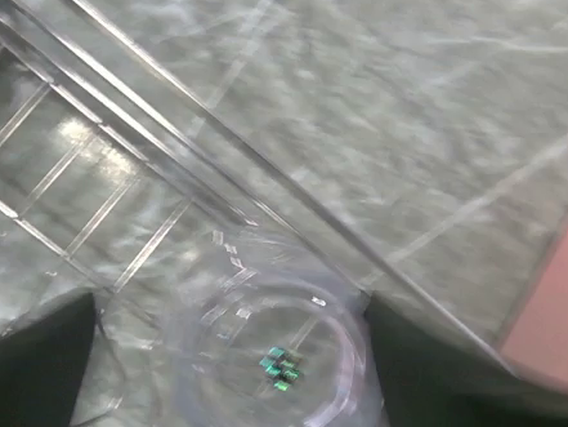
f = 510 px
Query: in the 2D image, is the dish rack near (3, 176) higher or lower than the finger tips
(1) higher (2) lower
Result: (1)
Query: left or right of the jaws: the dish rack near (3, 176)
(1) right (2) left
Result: (2)
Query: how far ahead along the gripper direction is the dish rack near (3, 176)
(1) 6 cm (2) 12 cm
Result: (2)
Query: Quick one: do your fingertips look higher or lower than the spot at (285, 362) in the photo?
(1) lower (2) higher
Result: (2)
